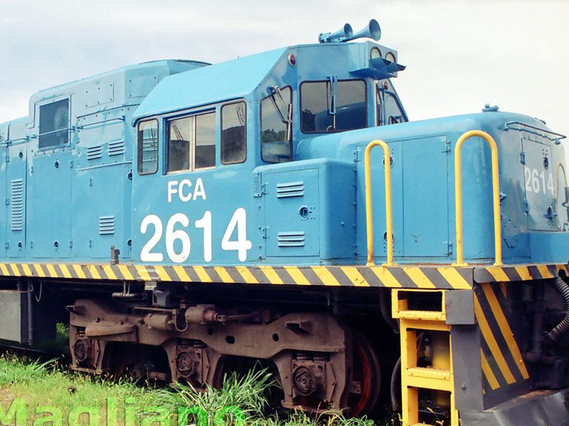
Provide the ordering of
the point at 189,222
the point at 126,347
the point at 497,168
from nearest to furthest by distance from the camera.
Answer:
the point at 497,168 → the point at 189,222 → the point at 126,347

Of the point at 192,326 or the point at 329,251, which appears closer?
the point at 329,251

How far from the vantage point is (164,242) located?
762cm

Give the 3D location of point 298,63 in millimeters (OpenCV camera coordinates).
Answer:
(130, -1485, 7236)

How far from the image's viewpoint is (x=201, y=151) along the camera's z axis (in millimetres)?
7298

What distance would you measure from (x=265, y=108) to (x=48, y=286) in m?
4.89

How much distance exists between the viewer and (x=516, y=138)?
264 inches

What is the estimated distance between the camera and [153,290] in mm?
7849

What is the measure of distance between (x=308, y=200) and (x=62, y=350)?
6.41 metres

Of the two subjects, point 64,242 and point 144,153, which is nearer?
point 144,153

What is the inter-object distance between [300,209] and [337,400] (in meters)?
1.81

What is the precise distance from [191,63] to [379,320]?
4.03 metres

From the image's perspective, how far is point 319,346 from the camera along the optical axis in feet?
22.3

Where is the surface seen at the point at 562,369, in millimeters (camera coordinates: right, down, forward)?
(2438, 1388, 6589)

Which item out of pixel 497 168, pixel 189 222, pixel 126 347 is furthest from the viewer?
pixel 126 347

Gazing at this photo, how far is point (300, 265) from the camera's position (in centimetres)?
650

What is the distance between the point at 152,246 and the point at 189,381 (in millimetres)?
1591

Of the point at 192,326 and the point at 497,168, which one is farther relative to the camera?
the point at 192,326

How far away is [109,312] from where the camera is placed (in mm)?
8809

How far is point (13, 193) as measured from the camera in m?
10.4

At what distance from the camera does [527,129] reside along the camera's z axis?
6903 mm

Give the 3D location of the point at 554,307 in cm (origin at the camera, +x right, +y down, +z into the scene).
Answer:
(231, 82, 642)

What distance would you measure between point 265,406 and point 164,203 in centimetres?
239
